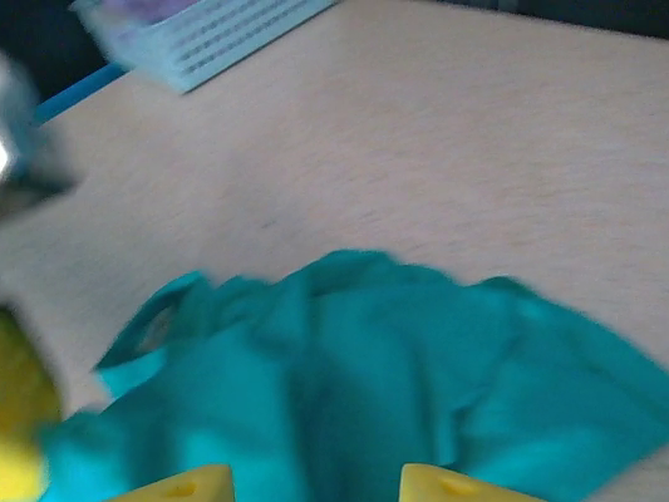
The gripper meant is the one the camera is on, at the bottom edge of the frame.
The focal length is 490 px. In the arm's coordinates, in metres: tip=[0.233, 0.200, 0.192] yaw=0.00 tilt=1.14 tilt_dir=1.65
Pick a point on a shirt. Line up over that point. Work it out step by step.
Shirt: pixel (408, 378)
Where the gripper would land: below the picture
Gap right in the picture: about 0.027 m
Gap up in the picture: about 0.103 m
Picture right, in the arm's axes = (cos(yaw), sin(yaw)) = (cos(0.00), sin(0.00)) = (1.000, 0.000)
Picture up, in the arm's axes = (-sin(yaw), cos(yaw)) = (0.000, 1.000)
Move = gap right * picture right + gap up * picture up = 0.027 * (1.000, 0.000) + 0.103 * (0.000, 1.000) = (0.027, 0.103) m
Goal = tip + move = (0.233, 0.200) + (0.027, 0.103) = (0.260, 0.303) m
Length of the move = sqrt(0.027^2 + 0.103^2) = 0.106 m
Lined up to begin with (within 0.02 m)? 0.106 >= 0.02, so no
